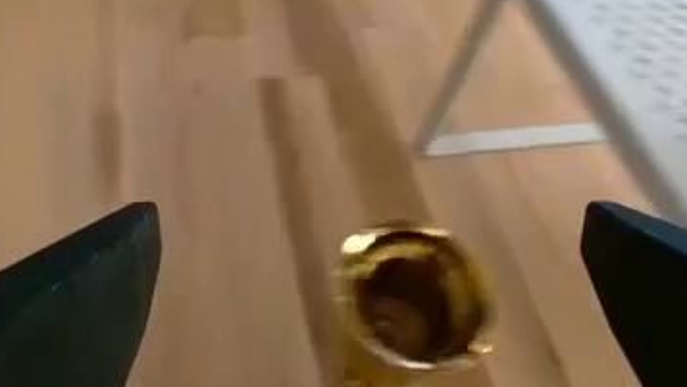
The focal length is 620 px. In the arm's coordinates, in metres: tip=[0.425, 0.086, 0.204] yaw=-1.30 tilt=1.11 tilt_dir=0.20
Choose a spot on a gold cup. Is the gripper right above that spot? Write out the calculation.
Gold cup: at (414, 301)
Going straight down, the gripper lands at: (359, 293)
Gap right in the picture: about 0.013 m
Gap up in the picture: about 0.003 m
Picture right, in the arm's axes = (cos(yaw), sin(yaw)) = (cos(-1.30), sin(-1.30)) = (0.267, -0.964)
Picture up, in the arm's axes = (-sin(yaw), cos(yaw)) = (0.964, 0.267)
Move = gap right * picture right + gap up * picture up = 0.013 * (0.267, -0.964) + 0.003 * (0.964, 0.267) = (0.006, -0.012) m
Goal = tip + move = (0.425, 0.086) + (0.006, -0.012) = (0.431, 0.074) m
Length of the move = sqrt(0.006^2 + (-0.012)^2) = 0.013 m
Lined up (within 0.02 m)? 0.013 < 0.02, so yes
